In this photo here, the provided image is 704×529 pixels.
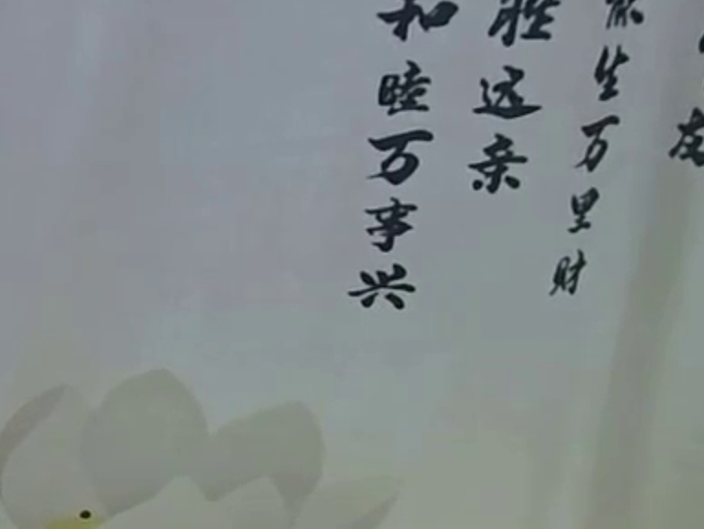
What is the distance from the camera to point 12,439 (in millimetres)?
680

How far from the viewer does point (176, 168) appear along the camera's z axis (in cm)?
65.3

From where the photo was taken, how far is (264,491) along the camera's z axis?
76.4 cm

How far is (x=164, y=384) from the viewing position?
0.705 meters

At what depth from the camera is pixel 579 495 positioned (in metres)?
0.856
